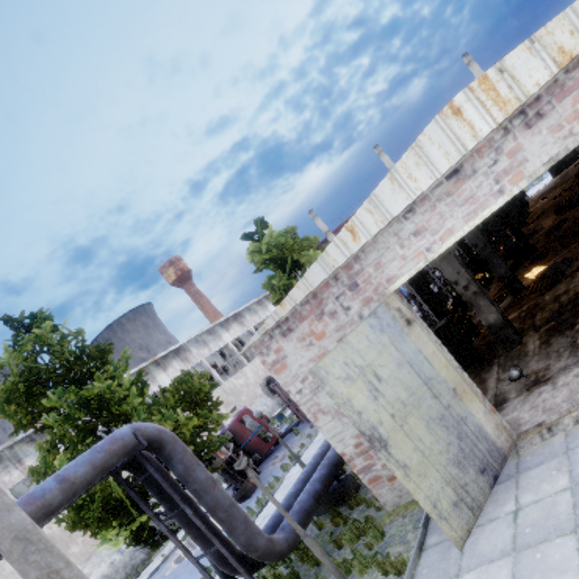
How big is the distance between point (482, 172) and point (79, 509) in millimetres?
10519

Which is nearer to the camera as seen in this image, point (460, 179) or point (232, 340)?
point (460, 179)

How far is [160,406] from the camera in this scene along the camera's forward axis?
513 inches

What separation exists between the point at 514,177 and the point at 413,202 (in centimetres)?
169

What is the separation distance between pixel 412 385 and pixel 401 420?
0.75 metres

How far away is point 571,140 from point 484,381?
772 centimetres

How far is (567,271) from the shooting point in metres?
17.2

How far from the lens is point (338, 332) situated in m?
10.3

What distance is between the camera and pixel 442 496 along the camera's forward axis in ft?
25.4

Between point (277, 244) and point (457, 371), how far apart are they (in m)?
16.4

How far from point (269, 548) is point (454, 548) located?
14.2 ft

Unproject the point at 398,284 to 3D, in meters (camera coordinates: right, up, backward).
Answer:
(2.12, 0.06, -9.51)

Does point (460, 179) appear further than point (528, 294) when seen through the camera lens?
No

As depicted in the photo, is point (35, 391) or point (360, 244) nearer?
point (360, 244)

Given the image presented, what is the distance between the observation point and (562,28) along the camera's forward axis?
7.35 metres

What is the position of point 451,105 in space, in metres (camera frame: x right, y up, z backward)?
(2.61, 2.85, -8.20)

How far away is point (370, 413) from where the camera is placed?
310 inches

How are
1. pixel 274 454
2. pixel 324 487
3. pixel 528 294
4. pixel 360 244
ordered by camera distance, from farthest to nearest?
1. pixel 274 454
2. pixel 528 294
3. pixel 324 487
4. pixel 360 244

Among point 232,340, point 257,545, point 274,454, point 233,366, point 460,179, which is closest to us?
point 460,179

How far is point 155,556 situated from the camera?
90.8ft

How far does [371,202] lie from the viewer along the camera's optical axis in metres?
9.12

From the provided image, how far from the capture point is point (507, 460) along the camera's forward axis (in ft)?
29.8

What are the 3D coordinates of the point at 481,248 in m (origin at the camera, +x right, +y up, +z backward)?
(7.64, 1.55, -19.57)
